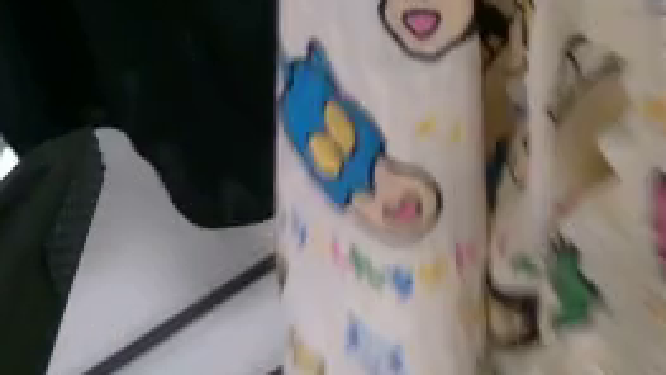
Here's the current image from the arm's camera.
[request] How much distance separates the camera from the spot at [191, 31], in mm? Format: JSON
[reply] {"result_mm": 630}
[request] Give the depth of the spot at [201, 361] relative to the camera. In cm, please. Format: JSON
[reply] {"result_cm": 99.3}
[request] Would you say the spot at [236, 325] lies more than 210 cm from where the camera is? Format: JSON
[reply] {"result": false}
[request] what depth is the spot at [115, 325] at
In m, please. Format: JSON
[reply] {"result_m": 1.032}
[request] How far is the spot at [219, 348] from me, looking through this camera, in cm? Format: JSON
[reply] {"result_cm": 100.1}
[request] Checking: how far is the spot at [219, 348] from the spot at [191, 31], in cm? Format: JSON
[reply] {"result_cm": 48.7}
